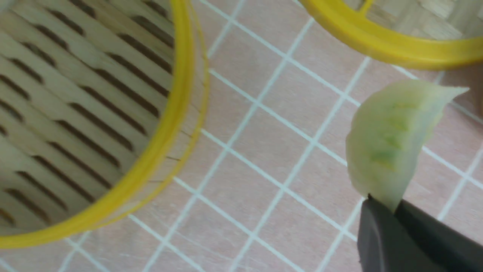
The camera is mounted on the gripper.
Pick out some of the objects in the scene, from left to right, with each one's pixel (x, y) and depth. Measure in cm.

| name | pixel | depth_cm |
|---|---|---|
| yellow bamboo steamer basket | [102, 102] | 22.2 |
| yellow bamboo steamer basket | [435, 34] | 23.2 |

